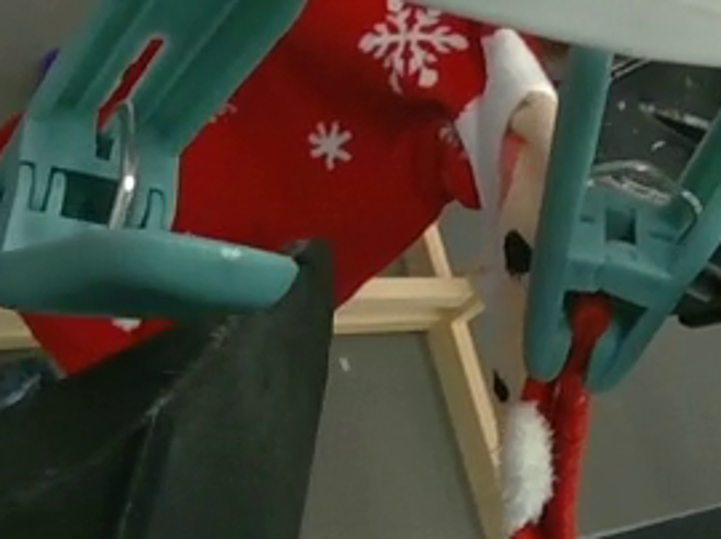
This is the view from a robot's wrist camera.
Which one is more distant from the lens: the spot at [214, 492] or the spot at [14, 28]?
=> The spot at [14, 28]
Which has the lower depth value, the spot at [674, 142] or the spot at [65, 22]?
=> The spot at [674, 142]
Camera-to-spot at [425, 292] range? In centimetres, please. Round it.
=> 61cm
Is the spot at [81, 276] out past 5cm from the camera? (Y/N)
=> Y
